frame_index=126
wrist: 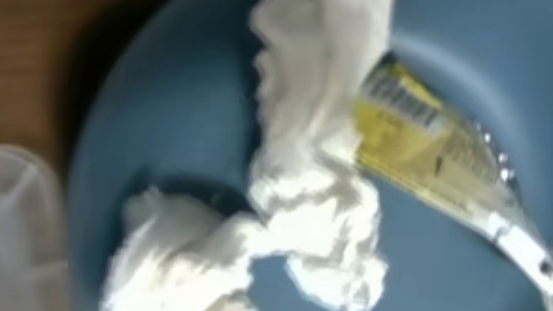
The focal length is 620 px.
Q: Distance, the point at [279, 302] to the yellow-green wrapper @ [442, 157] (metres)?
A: About 0.083 meters apart.
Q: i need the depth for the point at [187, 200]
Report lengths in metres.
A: 0.223 meters or so.
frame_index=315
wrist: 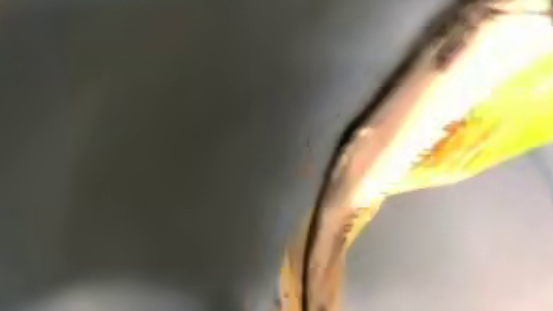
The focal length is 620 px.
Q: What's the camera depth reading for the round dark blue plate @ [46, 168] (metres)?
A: Roughly 0.169 meters from the viewpoint.
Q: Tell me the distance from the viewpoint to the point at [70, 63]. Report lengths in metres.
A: Its depth is about 0.168 meters.
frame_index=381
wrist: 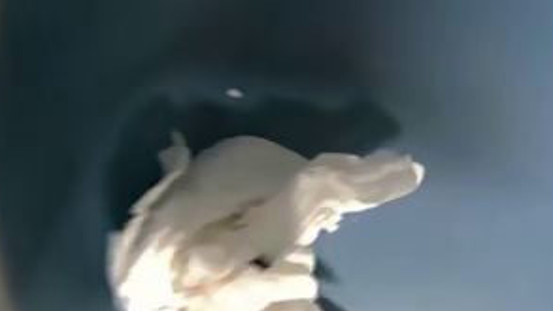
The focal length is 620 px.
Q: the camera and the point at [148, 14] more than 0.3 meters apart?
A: No.
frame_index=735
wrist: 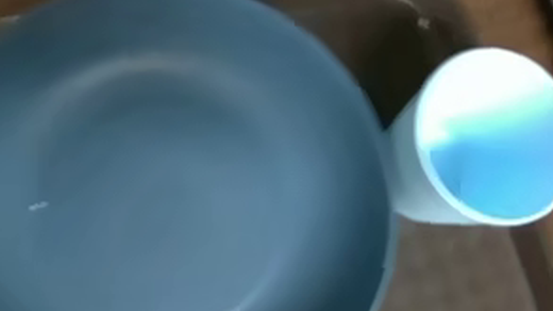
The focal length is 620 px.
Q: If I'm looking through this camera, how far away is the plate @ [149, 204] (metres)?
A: I'd say 0.304 meters.
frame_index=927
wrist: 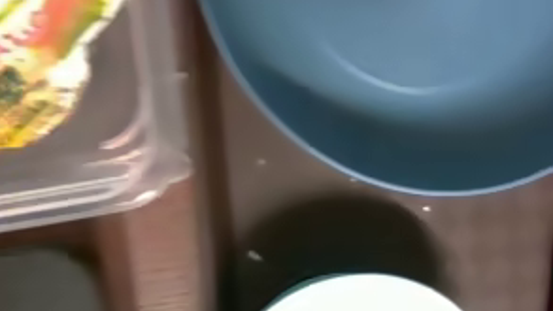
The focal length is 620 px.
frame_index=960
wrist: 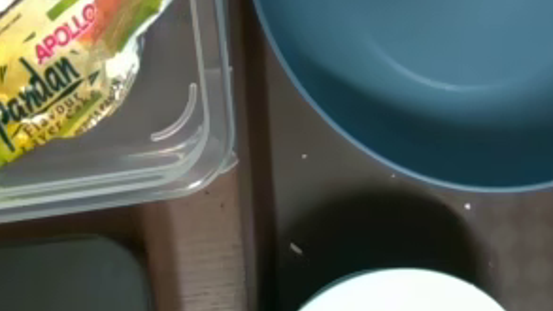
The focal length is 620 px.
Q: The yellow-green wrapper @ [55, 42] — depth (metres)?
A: It's roughly 0.266 meters from the lens.
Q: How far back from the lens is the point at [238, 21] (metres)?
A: That's 0.280 meters.
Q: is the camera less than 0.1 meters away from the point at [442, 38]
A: No.
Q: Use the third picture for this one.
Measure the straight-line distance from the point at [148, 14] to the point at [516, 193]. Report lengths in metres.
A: roughly 0.104 meters
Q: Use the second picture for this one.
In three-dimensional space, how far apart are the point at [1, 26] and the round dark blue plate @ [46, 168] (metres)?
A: 0.040 meters
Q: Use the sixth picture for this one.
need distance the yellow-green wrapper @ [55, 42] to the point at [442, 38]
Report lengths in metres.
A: Looks like 0.170 meters.
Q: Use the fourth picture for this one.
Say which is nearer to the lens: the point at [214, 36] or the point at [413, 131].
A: It's the point at [413, 131].
